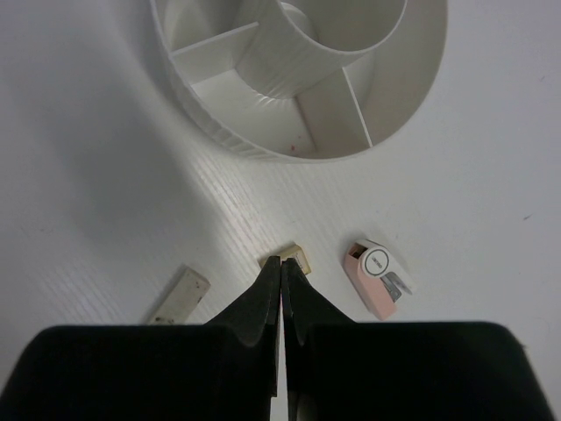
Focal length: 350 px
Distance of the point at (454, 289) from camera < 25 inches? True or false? True
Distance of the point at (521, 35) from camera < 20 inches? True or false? True
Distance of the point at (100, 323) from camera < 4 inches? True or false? False
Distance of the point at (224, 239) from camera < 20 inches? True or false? True
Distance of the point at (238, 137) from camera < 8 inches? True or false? True
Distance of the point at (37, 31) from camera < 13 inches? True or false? True
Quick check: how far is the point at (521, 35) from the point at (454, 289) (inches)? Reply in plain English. The segment joining the point at (521, 35) and the point at (454, 289) has a length of 10 inches.
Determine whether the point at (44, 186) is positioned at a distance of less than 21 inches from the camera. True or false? True
